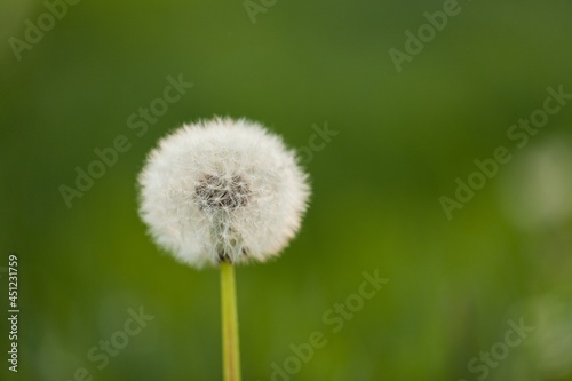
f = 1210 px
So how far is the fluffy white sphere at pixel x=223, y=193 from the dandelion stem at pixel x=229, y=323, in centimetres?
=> 4.2
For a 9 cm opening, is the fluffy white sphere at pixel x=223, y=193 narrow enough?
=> Yes
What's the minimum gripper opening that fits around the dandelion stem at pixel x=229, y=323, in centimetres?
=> 0.4
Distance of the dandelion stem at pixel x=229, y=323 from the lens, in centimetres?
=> 30.3
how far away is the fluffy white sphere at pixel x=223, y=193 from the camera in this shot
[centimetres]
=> 33.0
